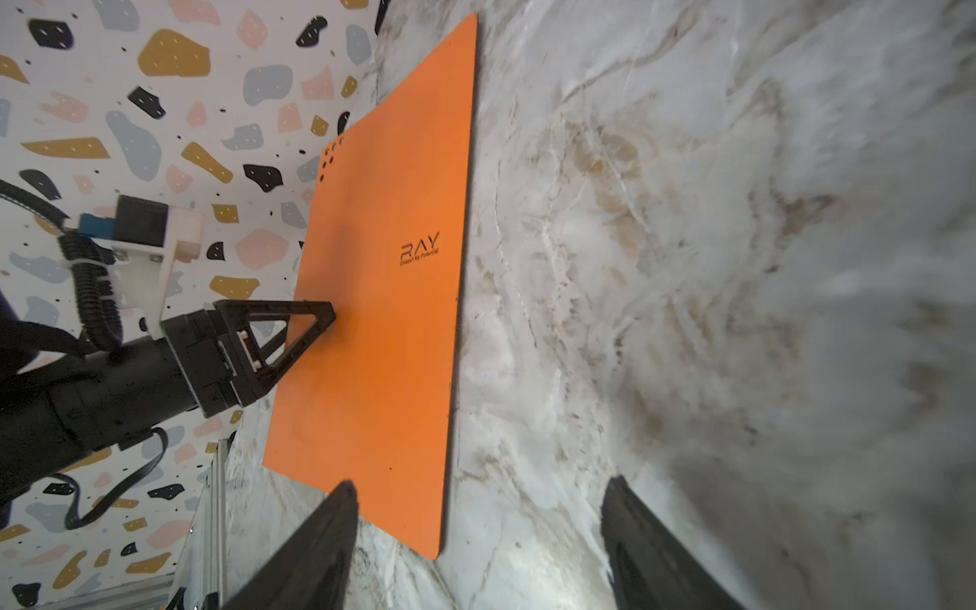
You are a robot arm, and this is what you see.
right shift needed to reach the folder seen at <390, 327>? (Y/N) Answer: N.
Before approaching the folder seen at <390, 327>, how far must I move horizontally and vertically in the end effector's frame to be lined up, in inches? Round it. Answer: 2 inches to the left and 1 inch down.
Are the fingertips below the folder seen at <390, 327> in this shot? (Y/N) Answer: Y.
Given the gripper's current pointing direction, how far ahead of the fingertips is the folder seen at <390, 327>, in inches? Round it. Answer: About 5 inches.
